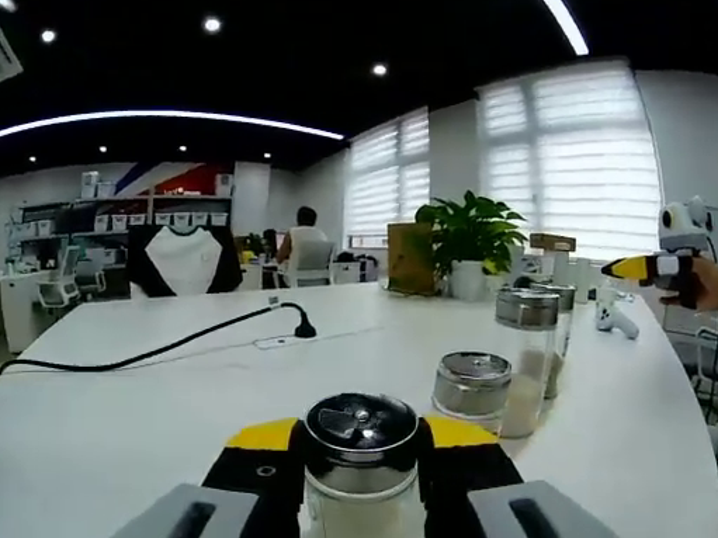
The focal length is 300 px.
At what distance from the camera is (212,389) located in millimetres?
270

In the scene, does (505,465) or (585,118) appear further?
(585,118)

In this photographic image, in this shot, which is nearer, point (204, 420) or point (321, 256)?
point (204, 420)

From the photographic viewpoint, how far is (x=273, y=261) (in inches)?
117.80

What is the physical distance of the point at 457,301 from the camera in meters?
0.888

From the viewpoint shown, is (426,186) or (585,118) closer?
(585,118)

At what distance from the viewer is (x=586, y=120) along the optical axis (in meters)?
1.664

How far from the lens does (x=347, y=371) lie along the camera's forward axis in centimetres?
34.7

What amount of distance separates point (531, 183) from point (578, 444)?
8.388 ft

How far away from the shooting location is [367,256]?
154.62 inches

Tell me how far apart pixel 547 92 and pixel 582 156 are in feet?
2.323

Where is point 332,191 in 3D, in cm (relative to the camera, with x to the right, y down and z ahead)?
(-43.8, -127.3, 474.0)

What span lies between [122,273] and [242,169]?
2.704 meters

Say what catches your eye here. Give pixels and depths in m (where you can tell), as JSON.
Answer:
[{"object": "white counter", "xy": [86, 434]}, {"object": "plant", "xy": [470, 239], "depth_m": 0.896}]

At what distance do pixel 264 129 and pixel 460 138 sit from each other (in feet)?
10.149

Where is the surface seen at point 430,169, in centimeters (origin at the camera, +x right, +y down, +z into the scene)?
(77.4, -109.8, 304.1)

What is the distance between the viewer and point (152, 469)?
0.430ft

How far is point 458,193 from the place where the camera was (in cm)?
276.4
